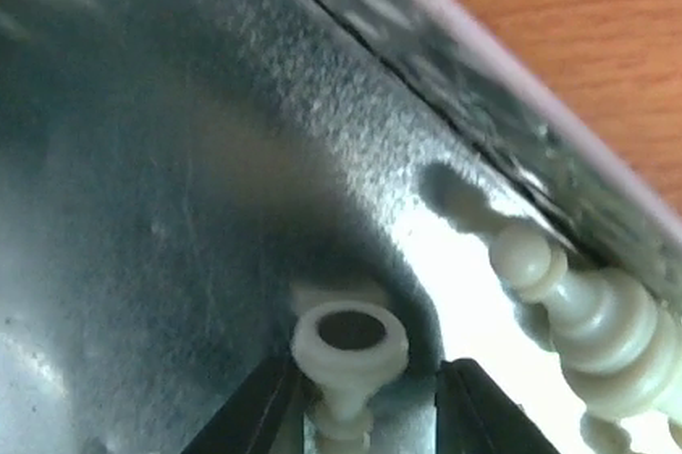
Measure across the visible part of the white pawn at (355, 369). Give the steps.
Actual size ≈ 2.0 cm
Edges: (338, 301), (371, 429)
Size in the image = √((371 − 338)² + (429 − 301)²) = 132 px
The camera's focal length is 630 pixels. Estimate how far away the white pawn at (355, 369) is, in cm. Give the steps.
Distance = focal length × actual size / size in the image = 630 × 2.0 / 132 = 9.5 cm
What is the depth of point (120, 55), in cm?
9.0
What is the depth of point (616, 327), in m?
0.085
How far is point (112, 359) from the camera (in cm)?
9.6
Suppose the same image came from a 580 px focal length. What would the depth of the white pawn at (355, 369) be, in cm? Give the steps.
Distance = focal length × actual size / size in the image = 580 × 2.0 / 132 = 8.8 cm
